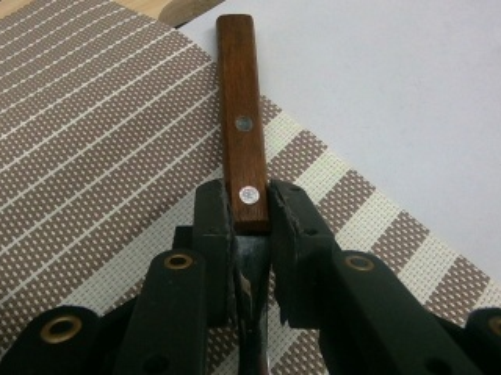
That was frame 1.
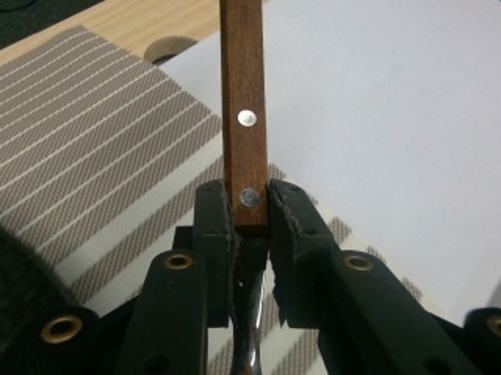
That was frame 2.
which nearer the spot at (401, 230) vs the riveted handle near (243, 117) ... the riveted handle near (243, 117)
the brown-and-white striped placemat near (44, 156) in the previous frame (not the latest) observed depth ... 114 mm
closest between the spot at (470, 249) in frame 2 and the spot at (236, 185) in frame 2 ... the spot at (236, 185) in frame 2
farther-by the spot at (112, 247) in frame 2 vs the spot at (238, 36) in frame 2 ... 57 mm
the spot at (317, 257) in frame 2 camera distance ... 78 mm
